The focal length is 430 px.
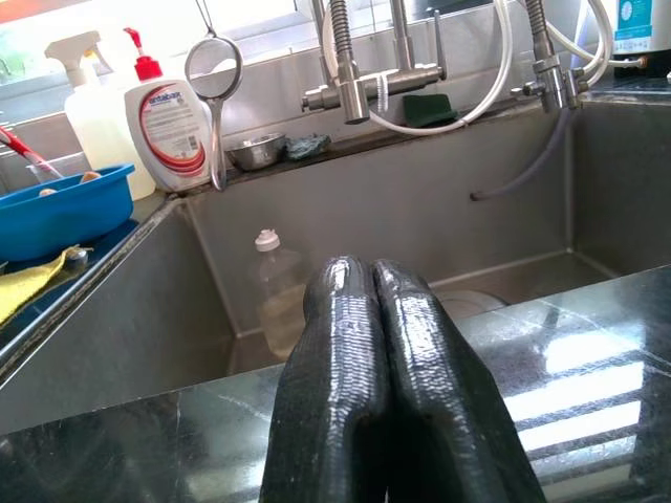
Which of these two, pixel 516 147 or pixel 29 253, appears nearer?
pixel 29 253

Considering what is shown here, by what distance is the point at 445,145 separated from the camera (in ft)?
1.80

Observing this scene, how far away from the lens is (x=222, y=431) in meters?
0.13

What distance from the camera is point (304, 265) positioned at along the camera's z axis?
1.775ft

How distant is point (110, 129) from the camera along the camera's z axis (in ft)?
1.72

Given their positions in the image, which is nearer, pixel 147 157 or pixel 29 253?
pixel 29 253

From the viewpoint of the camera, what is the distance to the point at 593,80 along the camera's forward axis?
0.43 m

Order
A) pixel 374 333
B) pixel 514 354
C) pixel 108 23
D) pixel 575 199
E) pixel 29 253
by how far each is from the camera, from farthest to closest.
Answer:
pixel 575 199, pixel 108 23, pixel 29 253, pixel 514 354, pixel 374 333

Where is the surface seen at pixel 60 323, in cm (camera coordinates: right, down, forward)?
(-17.4, 4.6, 26.2)

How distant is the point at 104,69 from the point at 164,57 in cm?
7.6

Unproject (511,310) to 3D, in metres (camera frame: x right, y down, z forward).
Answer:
(0.063, 0.022, 0.150)

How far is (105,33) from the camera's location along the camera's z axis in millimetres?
500

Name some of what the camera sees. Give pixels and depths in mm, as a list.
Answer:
- bottle [277, 293]: 524 mm

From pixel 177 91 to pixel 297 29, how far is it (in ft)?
0.70

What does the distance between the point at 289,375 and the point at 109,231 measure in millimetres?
427

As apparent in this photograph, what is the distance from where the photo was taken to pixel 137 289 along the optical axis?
368mm

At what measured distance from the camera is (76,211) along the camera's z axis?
38.7 centimetres

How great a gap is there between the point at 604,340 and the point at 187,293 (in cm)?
42.8
